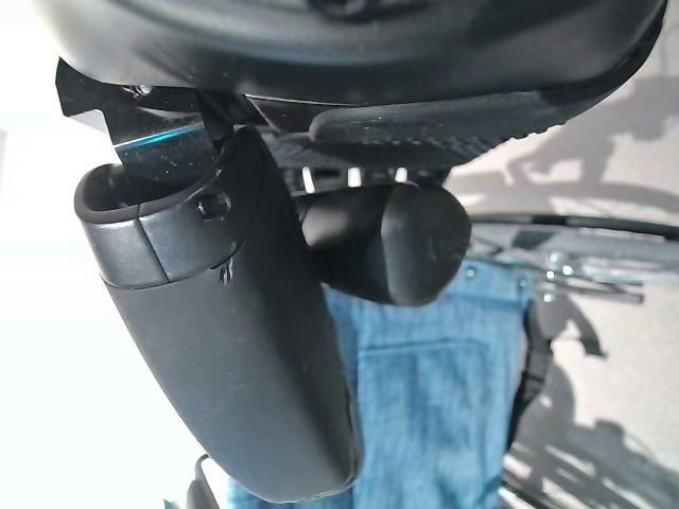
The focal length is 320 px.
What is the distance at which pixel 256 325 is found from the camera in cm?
6.2

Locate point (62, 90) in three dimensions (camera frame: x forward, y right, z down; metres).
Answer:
(0.056, -0.049, -0.031)

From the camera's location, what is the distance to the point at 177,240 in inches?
2.13

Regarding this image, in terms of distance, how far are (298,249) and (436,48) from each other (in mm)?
43

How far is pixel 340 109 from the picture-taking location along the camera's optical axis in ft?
0.202

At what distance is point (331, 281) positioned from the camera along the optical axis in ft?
0.280

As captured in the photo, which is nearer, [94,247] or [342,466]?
[94,247]

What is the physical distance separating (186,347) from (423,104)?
6.4cm

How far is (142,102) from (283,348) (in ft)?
0.173

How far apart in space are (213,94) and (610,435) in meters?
0.781

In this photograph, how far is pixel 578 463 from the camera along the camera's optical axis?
1.906 feet

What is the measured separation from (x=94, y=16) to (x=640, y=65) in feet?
0.303

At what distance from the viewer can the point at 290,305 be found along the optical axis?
0.067 metres

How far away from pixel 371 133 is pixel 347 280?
0.035 m

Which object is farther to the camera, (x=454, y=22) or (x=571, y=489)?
(x=571, y=489)

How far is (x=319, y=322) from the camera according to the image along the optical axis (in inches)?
2.96

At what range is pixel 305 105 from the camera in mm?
59

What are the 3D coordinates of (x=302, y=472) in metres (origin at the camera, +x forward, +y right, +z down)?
(0.080, -0.009, 0.052)

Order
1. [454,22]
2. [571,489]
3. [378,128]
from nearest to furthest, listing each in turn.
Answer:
[454,22] < [378,128] < [571,489]

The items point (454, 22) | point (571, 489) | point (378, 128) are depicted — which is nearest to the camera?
point (454, 22)

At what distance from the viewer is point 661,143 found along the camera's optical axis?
0.531m

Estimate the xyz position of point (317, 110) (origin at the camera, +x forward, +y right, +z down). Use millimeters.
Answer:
(61, -4, -29)

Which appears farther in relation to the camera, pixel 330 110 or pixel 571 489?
pixel 571 489
